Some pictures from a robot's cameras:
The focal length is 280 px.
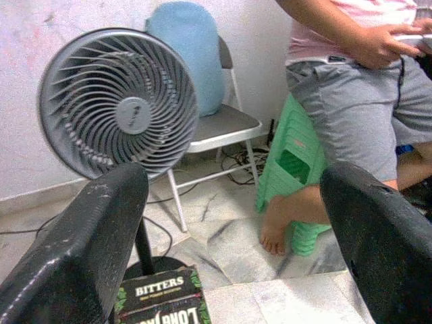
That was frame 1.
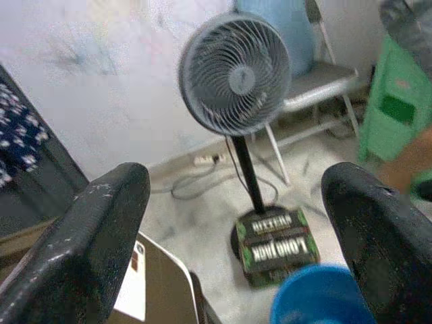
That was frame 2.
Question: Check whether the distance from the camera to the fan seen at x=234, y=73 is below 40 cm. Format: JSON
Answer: {"result": false}

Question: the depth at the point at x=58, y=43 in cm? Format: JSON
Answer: {"result_cm": 110.1}

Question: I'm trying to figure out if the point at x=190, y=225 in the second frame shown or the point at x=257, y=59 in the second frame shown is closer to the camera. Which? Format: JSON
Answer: {"result": "point at x=257, y=59 in the second frame shown"}

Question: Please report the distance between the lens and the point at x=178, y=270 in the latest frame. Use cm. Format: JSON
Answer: {"result_cm": 41.3}

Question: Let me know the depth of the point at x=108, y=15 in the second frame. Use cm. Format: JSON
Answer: {"result_cm": 109.9}

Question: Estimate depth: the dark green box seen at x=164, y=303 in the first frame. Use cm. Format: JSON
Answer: {"result_cm": 72.0}

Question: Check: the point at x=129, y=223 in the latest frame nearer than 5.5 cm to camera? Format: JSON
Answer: {"result": false}

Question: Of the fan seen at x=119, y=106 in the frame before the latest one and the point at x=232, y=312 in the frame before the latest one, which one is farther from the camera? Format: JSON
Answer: {"result": "point at x=232, y=312 in the frame before the latest one"}

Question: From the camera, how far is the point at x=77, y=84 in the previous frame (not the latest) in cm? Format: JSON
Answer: {"result_cm": 41.4}

